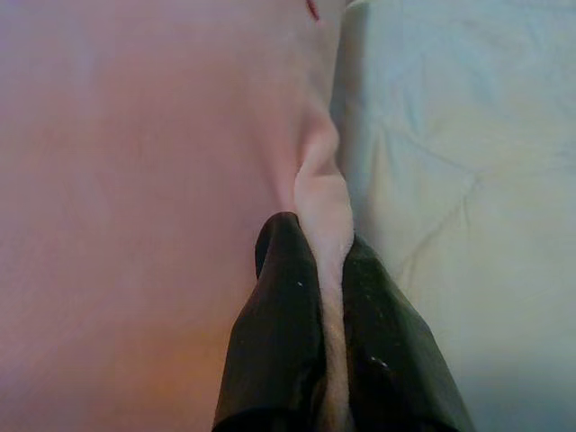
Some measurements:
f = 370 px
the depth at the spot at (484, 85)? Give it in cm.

20.9 centimetres

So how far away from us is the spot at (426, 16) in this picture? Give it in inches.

10.4 inches

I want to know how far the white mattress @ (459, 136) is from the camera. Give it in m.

0.200 metres

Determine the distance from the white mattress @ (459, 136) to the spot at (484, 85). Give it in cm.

3.8 centimetres

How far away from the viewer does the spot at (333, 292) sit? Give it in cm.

6.8 centimetres

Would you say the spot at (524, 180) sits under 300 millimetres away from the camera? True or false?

true

